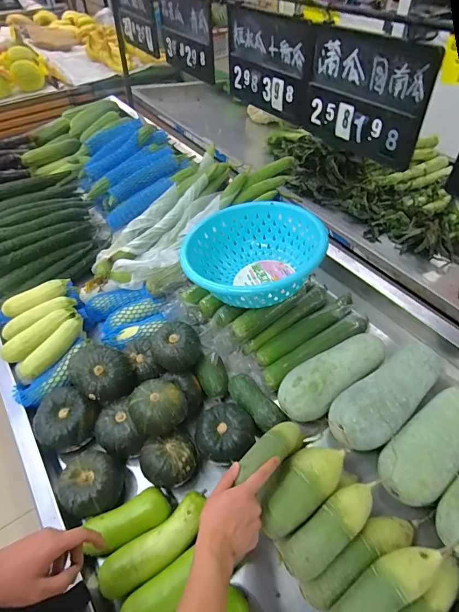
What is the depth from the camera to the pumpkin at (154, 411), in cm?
70.1
